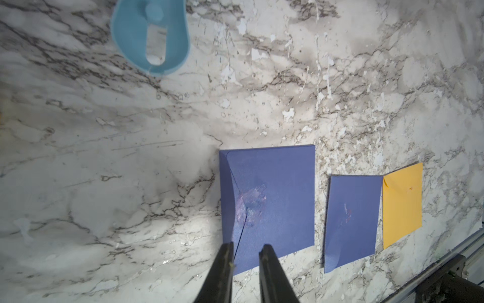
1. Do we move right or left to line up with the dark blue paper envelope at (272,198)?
Right.
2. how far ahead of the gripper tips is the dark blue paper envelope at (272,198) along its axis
0.071 m.
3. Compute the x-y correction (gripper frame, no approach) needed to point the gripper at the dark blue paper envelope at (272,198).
Right by 0.028 m, then down by 0.026 m.
